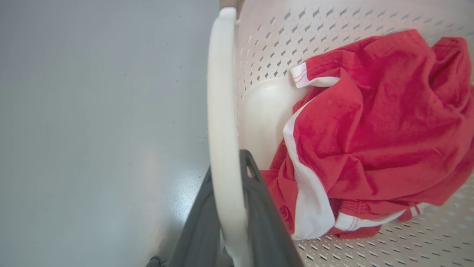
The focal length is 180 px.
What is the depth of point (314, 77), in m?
0.196
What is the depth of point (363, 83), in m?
0.173
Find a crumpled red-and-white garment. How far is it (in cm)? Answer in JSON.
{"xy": [370, 129], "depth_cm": 16.0}
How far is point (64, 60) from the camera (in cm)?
40.3
